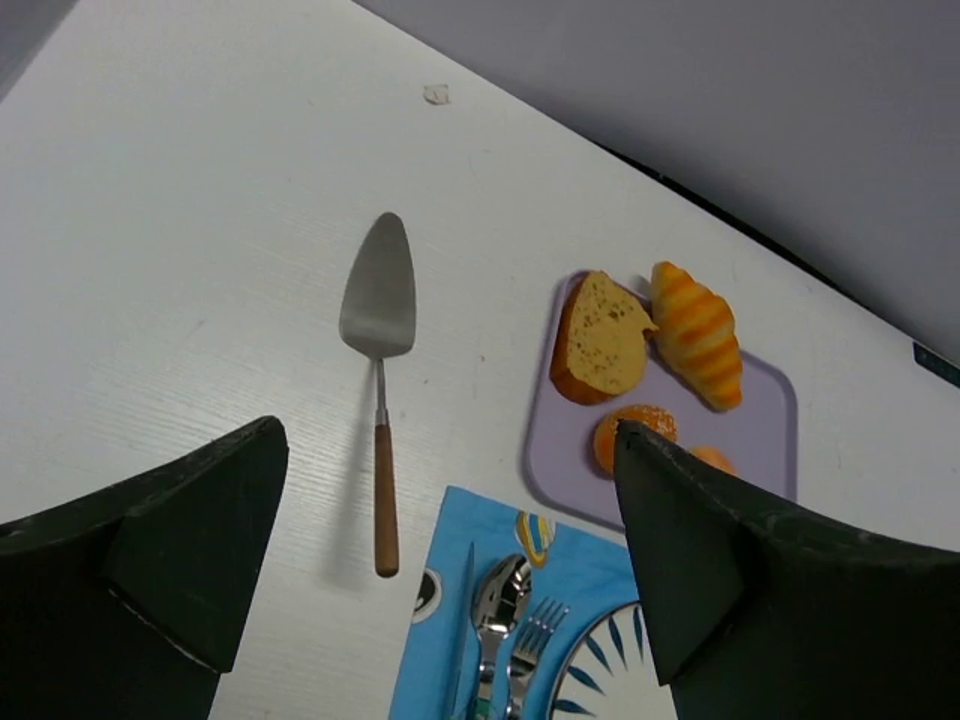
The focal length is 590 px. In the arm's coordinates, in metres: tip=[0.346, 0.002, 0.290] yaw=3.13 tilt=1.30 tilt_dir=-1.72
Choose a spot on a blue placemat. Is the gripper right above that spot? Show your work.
Blue placemat: at (585, 570)
Where the gripper would land: (267, 533)
Offset right in the picture ≈ 0.246 m
Offset up in the picture ≈ -0.016 m
Picture right, in the arm's axes = (cos(yaw), sin(yaw)) = (cos(3.13), sin(3.13)) = (-1.000, 0.012)
Picture up, in the arm's axes = (-sin(yaw), cos(yaw)) = (-0.012, -1.000)
Move = offset right × picture right + offset up × picture up = 0.246 × (-1.000, 0.012) + (-0.016) × (-0.012, -1.000) = (-0.246, 0.019) m
Goal = tip + move = (0.346, 0.002) + (-0.246, 0.019) = (0.100, 0.021) m
Distance to move = √((-0.246)² + 0.019²) = 0.247 m
Lined up (within 0.02 m)? 0.247 ≥ 0.02, so no
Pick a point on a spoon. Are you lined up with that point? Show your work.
Spoon: at (501, 599)
Where the gripper would land: (267, 533)
Offset right in the picture ≈ 0.159 m
Offset up in the picture ≈ -0.038 m
Picture right, in the arm's axes = (cos(yaw), sin(yaw)) = (cos(3.13), sin(3.13)) = (-1.000, 0.012)
Picture up, in the arm's axes = (-sin(yaw), cos(yaw)) = (-0.012, -1.000)
Move = offset right × picture right + offset up × picture up = 0.159 × (-1.000, 0.012) + (-0.038) × (-0.012, -1.000) = (-0.159, 0.040) m
Goal = tip + move = (0.346, 0.002) + (-0.159, 0.040) = (0.187, 0.042) m
Distance to move = √((-0.159)² + 0.040²) = 0.164 m
Lined up (within 0.02 m)? 0.164 ≥ 0.02, so no
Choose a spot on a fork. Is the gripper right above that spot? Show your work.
Fork: at (548, 615)
Where the gripper would land: (267, 533)
Offset right in the picture ≈ 0.210 m
Offset up in the picture ≈ -0.050 m
Picture right, in the arm's axes = (cos(yaw), sin(yaw)) = (cos(3.13), sin(3.13)) = (-1.000, 0.012)
Picture up, in the arm's axes = (-sin(yaw), cos(yaw)) = (-0.012, -1.000)
Move = offset right × picture right + offset up × picture up = 0.210 × (-1.000, 0.012) + (-0.050) × (-0.012, -1.000) = (-0.209, 0.053) m
Goal = tip + move = (0.346, 0.002) + (-0.209, 0.053) = (0.137, 0.055) m
Distance to move = √((-0.209)² + 0.053²) = 0.216 m
Lined up (within 0.02 m)? 0.216 ≥ 0.02, so no
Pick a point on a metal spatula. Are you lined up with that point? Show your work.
Metal spatula: at (378, 311)
Where the gripper would land: (267, 533)
Offset right in the picture ≈ 0.060 m
Offset up in the picture ≈ 0.170 m
Picture right, in the arm's axes = (cos(yaw), sin(yaw)) = (cos(3.13), sin(3.13)) = (-1.000, 0.012)
Picture up, in the arm's axes = (-sin(yaw), cos(yaw)) = (-0.012, -1.000)
Move = offset right × picture right + offset up × picture up = 0.060 × (-1.000, 0.012) + 0.170 × (-0.012, -1.000) = (-0.062, -0.169) m
Goal = tip + move = (0.346, 0.002) + (-0.062, -0.169) = (0.284, -0.167) m
Distance to move = √((-0.062)² + (-0.169)²) = 0.180 m
Lined up (within 0.02 m)? 0.180 ≥ 0.02, so no
